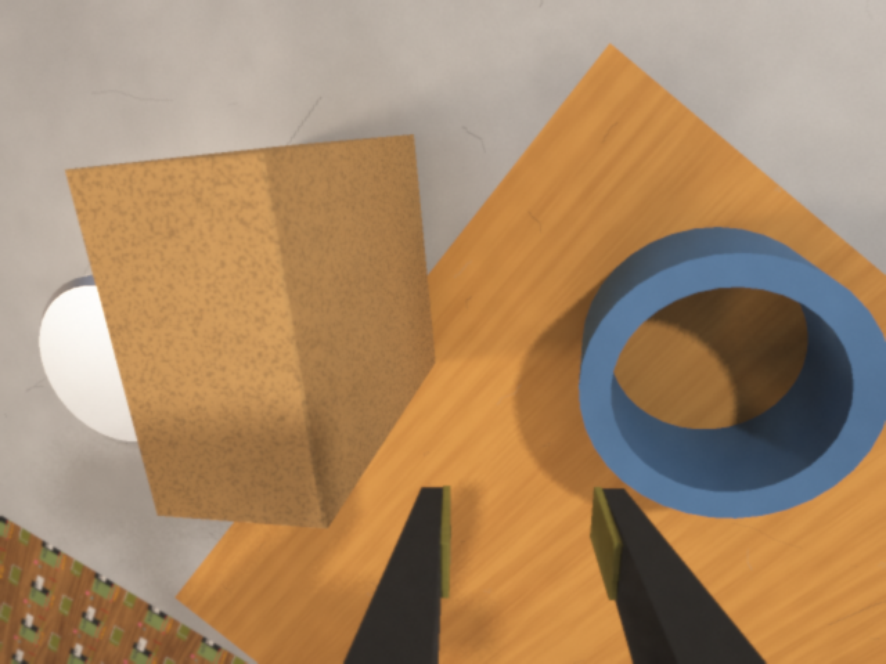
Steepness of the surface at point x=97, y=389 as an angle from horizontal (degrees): 0
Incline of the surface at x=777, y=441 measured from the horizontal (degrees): 90
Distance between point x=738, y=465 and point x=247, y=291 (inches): 8
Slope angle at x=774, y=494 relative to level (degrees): 0
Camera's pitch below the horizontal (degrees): 67
